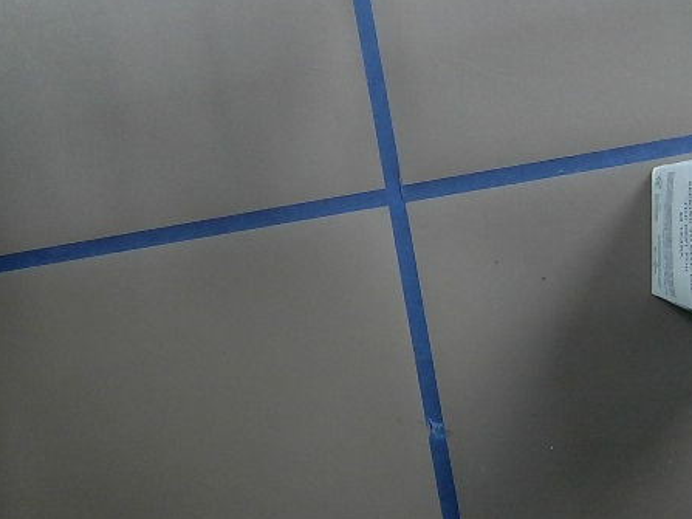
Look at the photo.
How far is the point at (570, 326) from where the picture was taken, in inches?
15.5
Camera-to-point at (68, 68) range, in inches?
16.1
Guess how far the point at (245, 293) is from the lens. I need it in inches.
16.2
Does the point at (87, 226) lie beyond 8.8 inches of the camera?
yes
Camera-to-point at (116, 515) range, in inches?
16.9
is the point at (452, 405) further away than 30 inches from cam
no
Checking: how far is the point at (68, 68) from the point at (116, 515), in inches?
10.1
